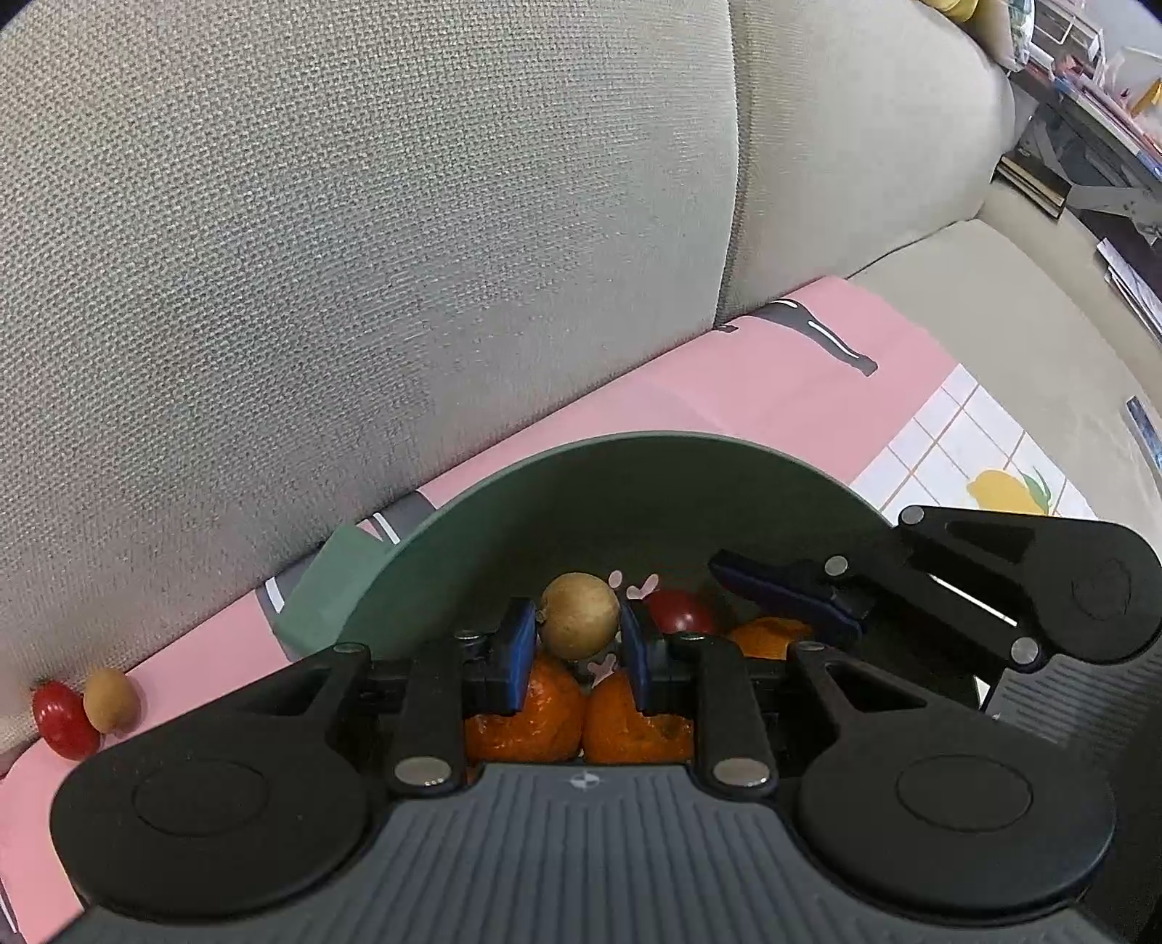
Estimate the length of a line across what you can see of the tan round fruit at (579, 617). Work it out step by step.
Real span ~ 2.4 cm
Edge pixels: (579, 572), (579, 661)
Span in pixels = 661 - 572 = 89 px
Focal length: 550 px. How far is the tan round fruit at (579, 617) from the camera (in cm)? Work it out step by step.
Depth = focal length * real span / span in pixels = 550 * 2.4 / 89 = 14.8 cm
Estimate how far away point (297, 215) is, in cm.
13.3
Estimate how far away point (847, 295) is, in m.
0.348
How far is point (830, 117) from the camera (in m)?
0.277
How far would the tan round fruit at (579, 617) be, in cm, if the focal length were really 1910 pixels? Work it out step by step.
Depth = focal length * real span / span in pixels = 1910 * 2.4 / 89 = 51.5 cm
